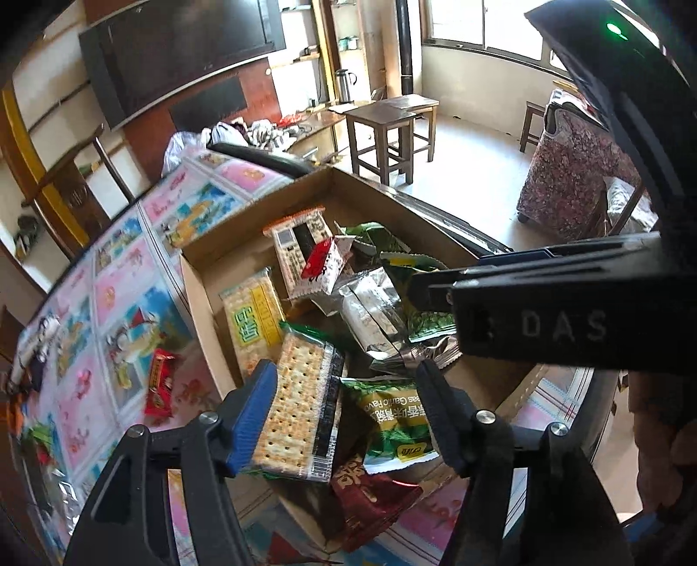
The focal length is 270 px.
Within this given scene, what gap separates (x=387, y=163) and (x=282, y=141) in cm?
63.3

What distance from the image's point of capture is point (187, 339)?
230 mm

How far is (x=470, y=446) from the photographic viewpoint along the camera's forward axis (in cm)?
6.2

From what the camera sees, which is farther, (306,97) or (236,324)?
(306,97)

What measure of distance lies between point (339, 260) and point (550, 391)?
0.666 ft

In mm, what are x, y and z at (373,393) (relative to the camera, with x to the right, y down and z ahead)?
(15, 59, 148)

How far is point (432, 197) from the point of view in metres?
1.463

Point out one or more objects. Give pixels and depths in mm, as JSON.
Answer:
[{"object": "cracker pack", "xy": [301, 418], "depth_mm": 142}, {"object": "green pea pack", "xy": [392, 418], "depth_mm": 143}, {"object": "red snack pack", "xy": [159, 388], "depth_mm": 184}, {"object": "shallow cardboard box", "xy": [196, 296], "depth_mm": 228}]

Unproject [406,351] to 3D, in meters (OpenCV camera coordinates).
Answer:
(0.038, 0.038, 0.169)

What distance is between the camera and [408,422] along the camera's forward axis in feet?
0.469

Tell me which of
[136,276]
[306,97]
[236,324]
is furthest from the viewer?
[306,97]

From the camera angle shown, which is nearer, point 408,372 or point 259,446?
point 259,446

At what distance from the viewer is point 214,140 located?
3.694ft

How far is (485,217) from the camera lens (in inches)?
52.43

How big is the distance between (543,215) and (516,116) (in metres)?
1.636

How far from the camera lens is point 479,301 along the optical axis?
0.193 ft

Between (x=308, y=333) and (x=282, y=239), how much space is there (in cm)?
11.3

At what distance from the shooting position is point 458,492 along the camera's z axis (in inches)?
5.27
